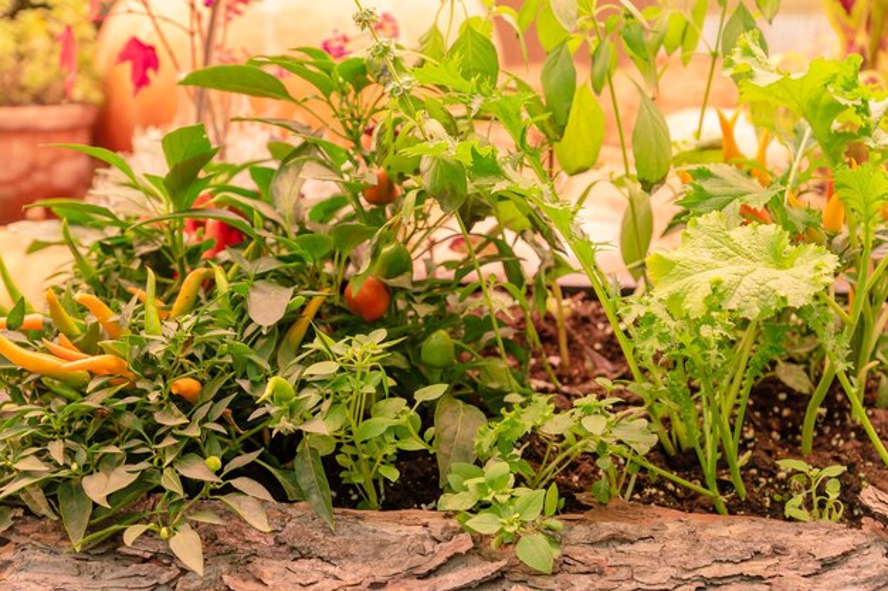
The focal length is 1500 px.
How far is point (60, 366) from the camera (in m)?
0.714
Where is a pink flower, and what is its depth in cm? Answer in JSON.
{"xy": [67, 57], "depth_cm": 131.2}
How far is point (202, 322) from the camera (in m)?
0.751
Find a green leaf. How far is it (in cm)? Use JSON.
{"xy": [738, 269], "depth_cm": 66.0}
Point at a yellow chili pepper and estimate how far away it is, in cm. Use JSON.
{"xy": [101, 366], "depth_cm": 71.3}
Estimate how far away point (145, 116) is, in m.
1.763
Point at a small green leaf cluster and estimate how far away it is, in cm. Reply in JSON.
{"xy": [505, 510], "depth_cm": 67.9}
